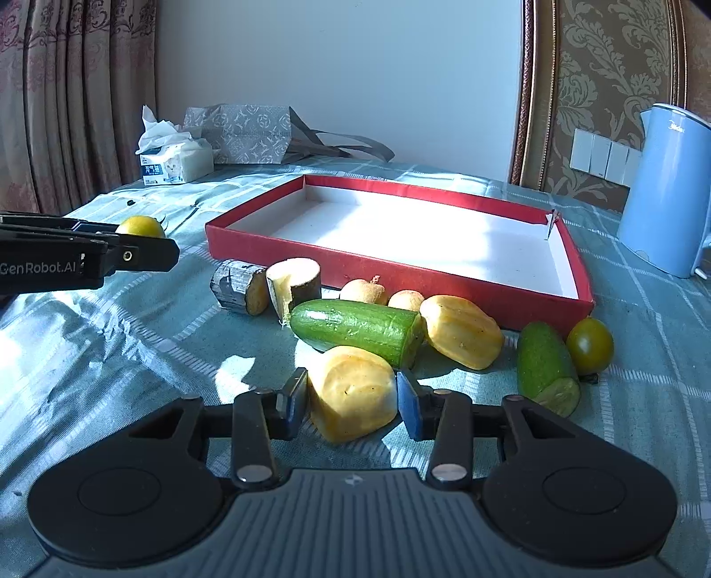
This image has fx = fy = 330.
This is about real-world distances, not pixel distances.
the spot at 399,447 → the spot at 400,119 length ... 77.4 centimeters
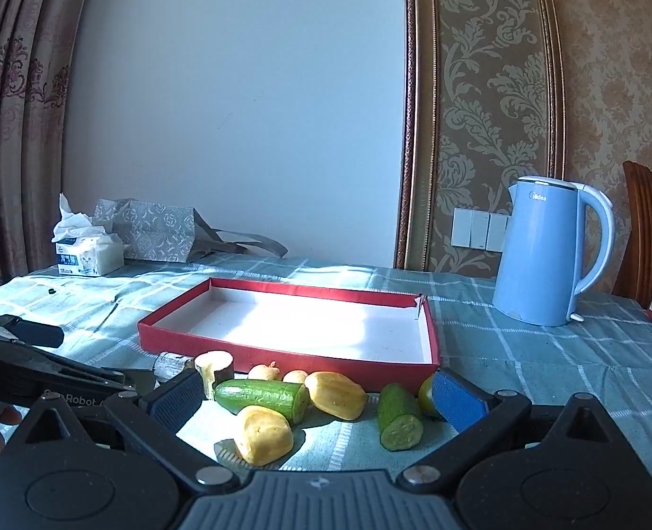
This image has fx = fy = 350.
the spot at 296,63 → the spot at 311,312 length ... 71.6 centimeters
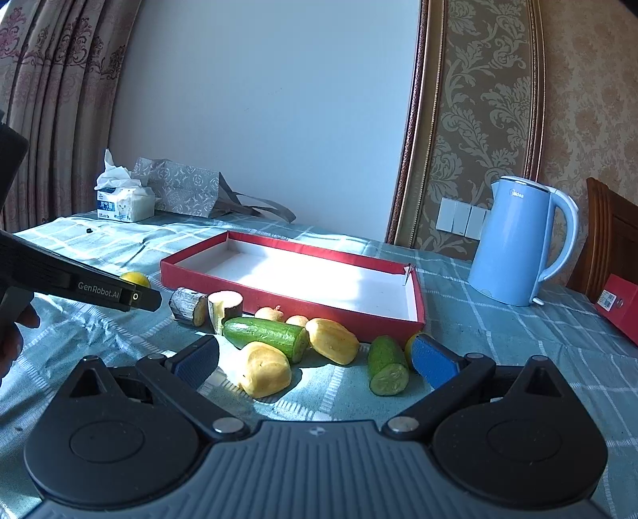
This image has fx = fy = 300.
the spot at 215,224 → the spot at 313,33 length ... 69.8 centimeters
